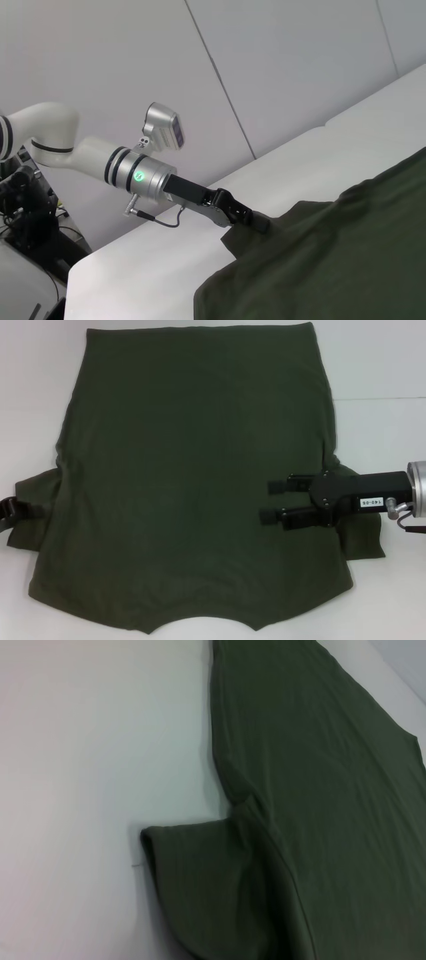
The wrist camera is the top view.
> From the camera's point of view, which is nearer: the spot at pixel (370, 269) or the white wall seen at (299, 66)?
the spot at pixel (370, 269)
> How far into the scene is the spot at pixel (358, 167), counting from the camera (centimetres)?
63.5cm
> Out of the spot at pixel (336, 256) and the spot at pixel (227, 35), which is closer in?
the spot at pixel (336, 256)
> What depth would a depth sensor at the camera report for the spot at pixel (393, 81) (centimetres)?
94.7cm
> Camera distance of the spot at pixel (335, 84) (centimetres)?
90.6cm
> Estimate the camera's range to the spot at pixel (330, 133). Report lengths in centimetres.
81.0cm
